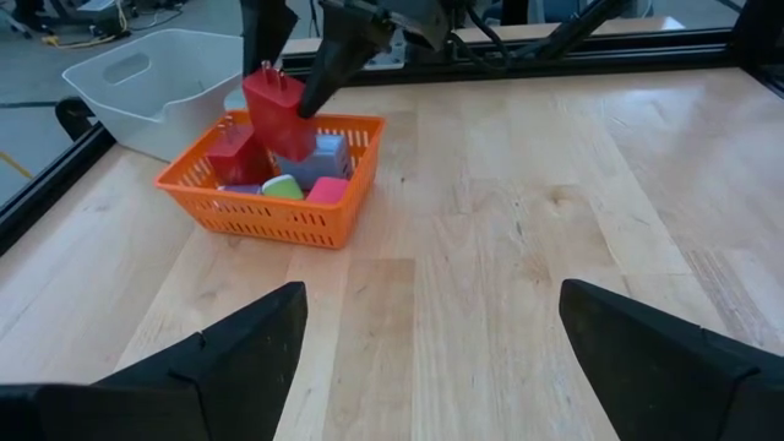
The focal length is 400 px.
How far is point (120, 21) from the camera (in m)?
3.41
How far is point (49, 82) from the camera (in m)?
2.78
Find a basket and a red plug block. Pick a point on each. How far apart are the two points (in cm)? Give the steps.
Basket: pixel (303, 222), depth: about 28.1 cm
Red plug block: pixel (284, 130), depth: about 28.8 cm
Difference across the image: about 6.9 cm
Depth difference = 28.8 - 28.1 = 0.7 cm
Distance = sqrt(difference across the image^2 + depth difference^2) = sqrt(6.9^2 + 0.7^2) = 6.9 cm
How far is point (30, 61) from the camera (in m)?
3.12
